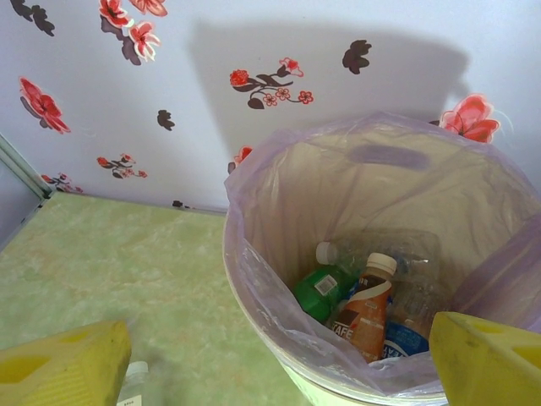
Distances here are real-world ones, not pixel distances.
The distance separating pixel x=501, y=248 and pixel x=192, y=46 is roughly 43.8 cm.
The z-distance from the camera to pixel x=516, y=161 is 44.3 cm.
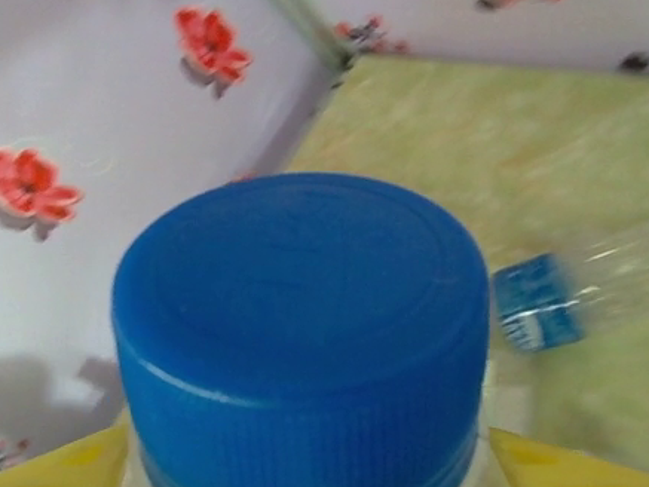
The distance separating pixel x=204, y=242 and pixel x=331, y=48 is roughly 76.7 cm.
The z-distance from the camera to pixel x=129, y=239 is 71.5 cm.
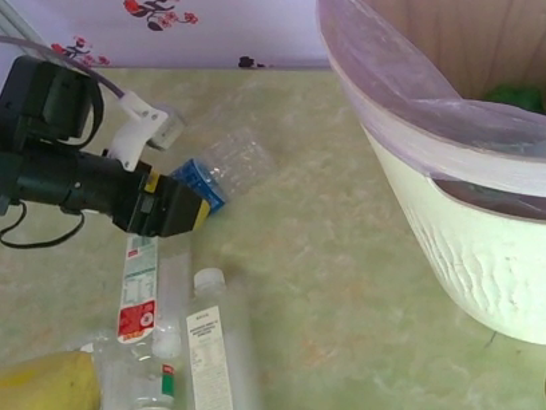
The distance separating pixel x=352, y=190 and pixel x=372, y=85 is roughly 34.2 cm.
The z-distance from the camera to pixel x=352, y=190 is 57.2 cm.
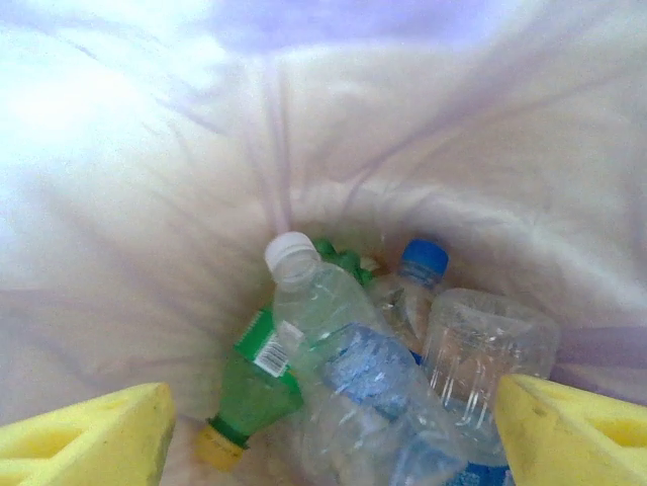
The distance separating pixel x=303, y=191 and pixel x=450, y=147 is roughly 8.7 cm.
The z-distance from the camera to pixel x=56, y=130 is 12.8 cm.
